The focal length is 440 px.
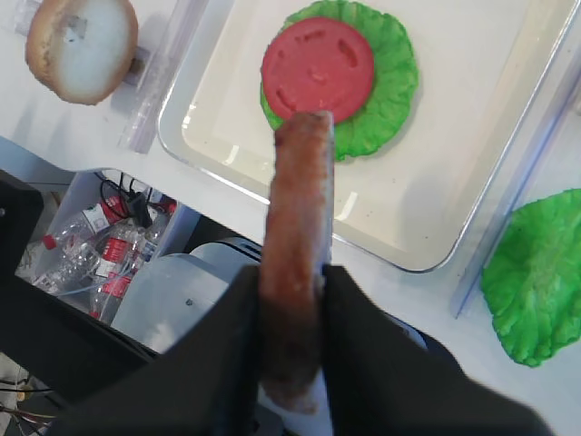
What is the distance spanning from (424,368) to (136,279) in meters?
0.622

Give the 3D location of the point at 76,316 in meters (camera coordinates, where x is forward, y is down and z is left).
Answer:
(0.411, 0.104, 0.199)

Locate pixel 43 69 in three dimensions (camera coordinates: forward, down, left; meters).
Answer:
(0.312, -0.094, 0.175)

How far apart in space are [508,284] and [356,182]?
131mm

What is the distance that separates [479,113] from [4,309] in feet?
1.460

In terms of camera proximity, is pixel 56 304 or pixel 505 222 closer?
pixel 505 222

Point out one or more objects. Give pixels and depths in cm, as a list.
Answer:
- lettuce leaf (386, 100): 32.5 cm
- red tomato slice (318, 68): 32.9 cm
- dark brown meat patty (299, 182): 10.5 cm
- cream tray (408, 204): 34.4 cm

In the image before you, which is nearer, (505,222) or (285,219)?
(285,219)

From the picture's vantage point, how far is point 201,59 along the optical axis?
373 mm

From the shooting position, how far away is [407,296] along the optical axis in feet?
1.132

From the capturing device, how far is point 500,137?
1.081 ft

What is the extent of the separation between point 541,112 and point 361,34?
0.142 metres

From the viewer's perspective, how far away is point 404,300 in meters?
0.346

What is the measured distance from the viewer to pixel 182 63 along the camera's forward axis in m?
0.361

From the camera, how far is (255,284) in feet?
0.344

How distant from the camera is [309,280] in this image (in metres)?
0.099

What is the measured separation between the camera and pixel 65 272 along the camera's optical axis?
3.325ft
